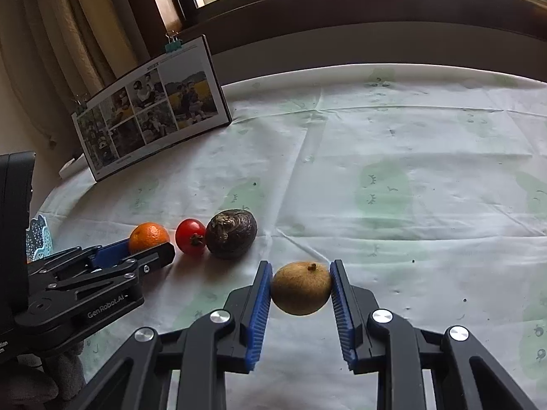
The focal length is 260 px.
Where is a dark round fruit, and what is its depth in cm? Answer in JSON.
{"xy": [230, 229], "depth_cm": 17.4}
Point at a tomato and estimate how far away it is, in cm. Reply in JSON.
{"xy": [191, 231], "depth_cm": 18.1}
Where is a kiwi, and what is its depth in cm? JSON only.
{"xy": [302, 285], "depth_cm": 10.6}
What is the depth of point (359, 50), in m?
0.555
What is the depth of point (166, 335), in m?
0.070
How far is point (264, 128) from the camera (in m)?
0.306
